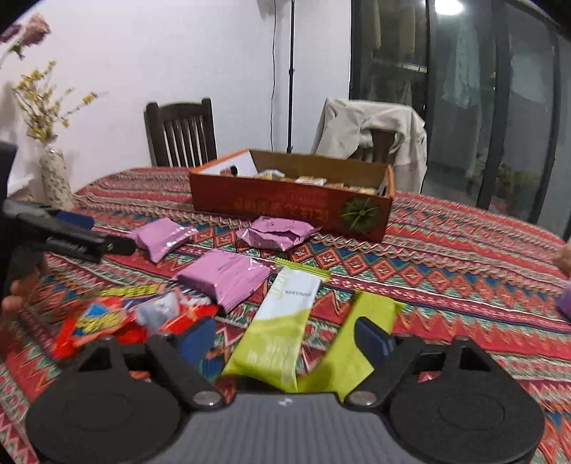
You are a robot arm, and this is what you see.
**Question:** Depth of pixel <96, 138> from the viewer in cm? Round it.
**Answer:** 60

**Question:** Between pixel <206, 274> and pixel <299, 163>, which is at greater depth?
**Answer:** pixel <299, 163>

**Question:** Relative to the camera, is pixel <497, 161> nearer than pixel <85, 114>?
**Answer:** no

**Question:** Compute the depth of pixel <126, 93> in camera coordinates. (in cm) Round it.
**Answer:** 64

**Question:** How far does the camera sit from pixel <399, 217> in cm? Round it.
**Answer:** 44

**Question:** Between pixel <299, 163> and pixel <96, 138>, what's the distance in cm? Round it.
**Answer:** 64

